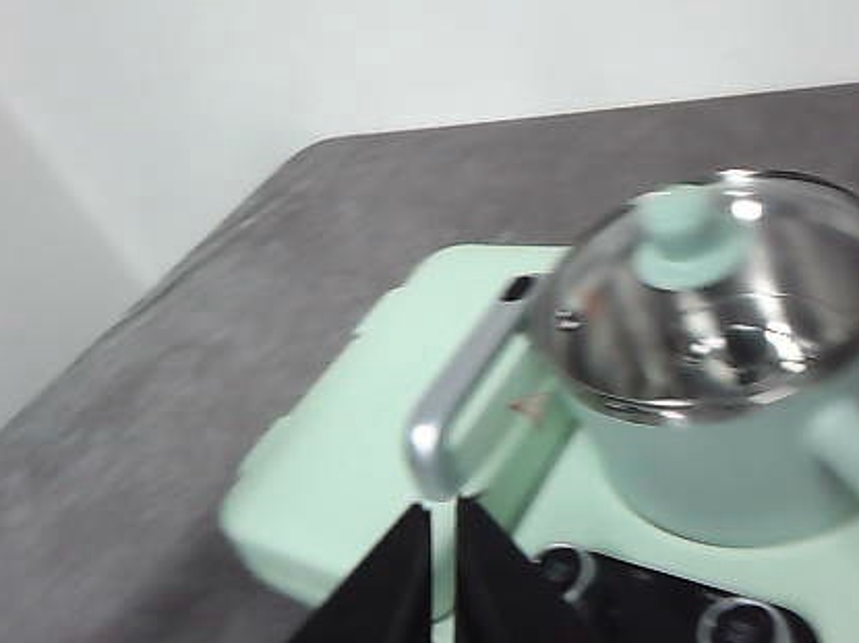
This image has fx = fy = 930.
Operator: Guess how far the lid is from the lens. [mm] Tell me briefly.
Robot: About 397 millimetres.
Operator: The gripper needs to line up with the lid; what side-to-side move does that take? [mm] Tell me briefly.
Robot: Probably 125 millimetres right.
